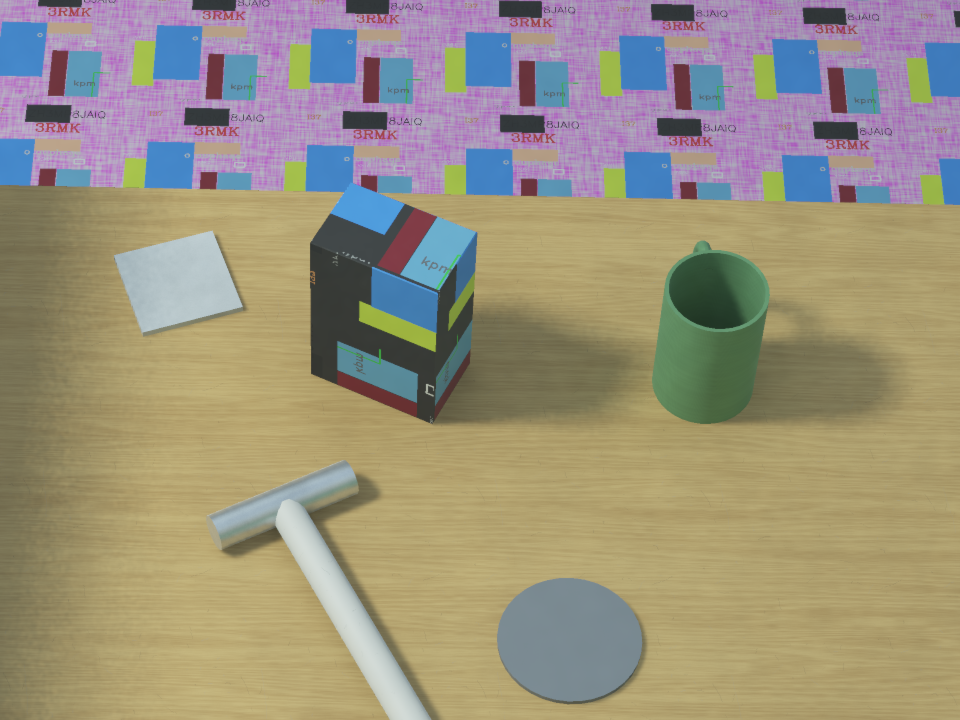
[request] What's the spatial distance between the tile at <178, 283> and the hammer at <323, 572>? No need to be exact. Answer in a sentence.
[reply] The 3D distance between the tile at <178, 283> and the hammer at <323, 572> comes to 0.3 metres.
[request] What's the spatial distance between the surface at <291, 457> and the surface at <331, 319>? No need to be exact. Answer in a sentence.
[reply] The 3D distance between the surface at <291, 457> and the surface at <331, 319> comes to 0.1 metres.
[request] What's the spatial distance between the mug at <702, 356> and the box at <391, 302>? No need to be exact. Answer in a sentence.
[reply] The 3D distance between the mug at <702, 356> and the box at <391, 302> comes to 0.2 metres.
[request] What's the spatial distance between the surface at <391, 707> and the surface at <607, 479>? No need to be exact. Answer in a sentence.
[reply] The 3D distance between the surface at <391, 707> and the surface at <607, 479> comes to 0.3 metres.
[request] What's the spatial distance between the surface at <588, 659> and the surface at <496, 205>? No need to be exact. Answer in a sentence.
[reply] The 3D distance between the surface at <588, 659> and the surface at <496, 205> comes to 0.4 metres.
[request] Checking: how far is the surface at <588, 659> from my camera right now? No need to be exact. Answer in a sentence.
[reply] The surface at <588, 659> sits 2.2 metres from the camera.
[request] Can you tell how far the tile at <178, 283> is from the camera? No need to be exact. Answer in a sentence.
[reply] The camera is separated from the tile at <178, 283> by 2.4 metres.
